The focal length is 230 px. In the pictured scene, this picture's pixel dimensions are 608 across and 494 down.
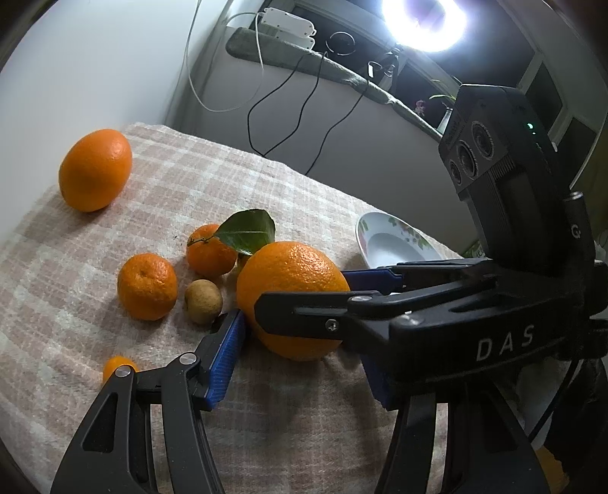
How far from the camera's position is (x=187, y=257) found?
0.148m

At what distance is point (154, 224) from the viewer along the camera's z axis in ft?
0.535

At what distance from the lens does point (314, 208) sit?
0.282 m

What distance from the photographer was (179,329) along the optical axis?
0.123m

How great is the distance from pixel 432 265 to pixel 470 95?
0.101 m

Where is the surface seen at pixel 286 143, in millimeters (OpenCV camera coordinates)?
(-33, -275, 545)

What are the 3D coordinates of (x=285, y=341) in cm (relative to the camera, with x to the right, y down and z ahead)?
(-0.7, 4.3, 10.7)

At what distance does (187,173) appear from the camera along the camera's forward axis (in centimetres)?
22.0

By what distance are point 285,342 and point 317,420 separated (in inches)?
2.53

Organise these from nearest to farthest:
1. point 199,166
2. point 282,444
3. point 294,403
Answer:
point 282,444 < point 294,403 < point 199,166

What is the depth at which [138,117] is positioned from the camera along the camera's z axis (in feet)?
0.910

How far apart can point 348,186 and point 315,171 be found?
10.9cm

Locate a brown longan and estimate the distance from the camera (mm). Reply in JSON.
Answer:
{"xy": [203, 301], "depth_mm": 126}

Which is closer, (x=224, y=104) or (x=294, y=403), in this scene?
(x=294, y=403)

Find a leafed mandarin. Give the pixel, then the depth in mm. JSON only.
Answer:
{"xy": [211, 249], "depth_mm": 144}

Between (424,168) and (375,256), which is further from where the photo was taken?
(424,168)

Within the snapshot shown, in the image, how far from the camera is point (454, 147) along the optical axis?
0.102 meters

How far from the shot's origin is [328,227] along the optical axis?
0.883 ft
